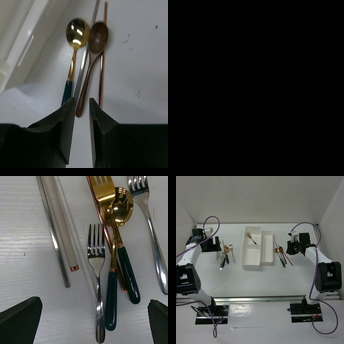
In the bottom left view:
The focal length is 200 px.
Query: How far is the teal-handled gold fork at (x=101, y=185) laterally from where the fingertips are in meters?
Result: right: 0.005 metres
Query: Tool tip moves 0.06 metres along its heading. Still short of the teal-handled gold spoon at (x=121, y=205) afterwards? True or false?
Result: true
Query: Distance from the jaw tips to the larger silver fork at (x=152, y=233) along the approach axis in meters?
Result: ~0.136 metres
Query: Where does the teal-handled gold spoon at (x=121, y=205) sit, left or right, with respect to the gripper?
Result: right
Query: What's the left-right separation from the fingertips to the copper chopstick at (x=93, y=194) in meters?
Result: left: 0.005 metres
Query: the grey chopstick at (x=53, y=233) less than 0.09 metres from the end effector fingertips
True or false?
Result: false
